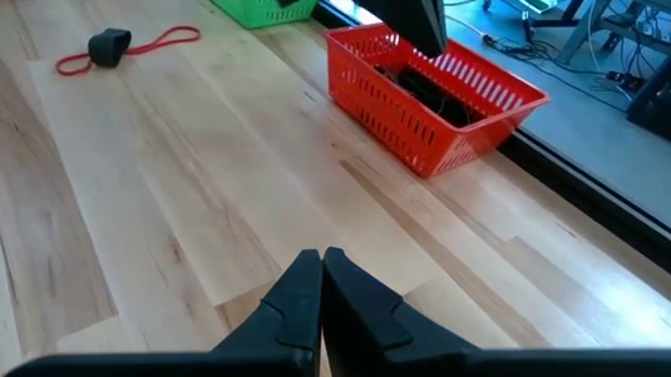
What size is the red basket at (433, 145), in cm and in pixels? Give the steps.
True span ~ 15.8 cm
Edge pixels: (327, 44), (498, 143)
Span in pixels = sqrt((498 - 327)**2 + (143 - 44)**2) = 198 px
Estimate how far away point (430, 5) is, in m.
0.264
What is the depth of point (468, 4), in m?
3.126
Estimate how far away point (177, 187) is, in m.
0.273
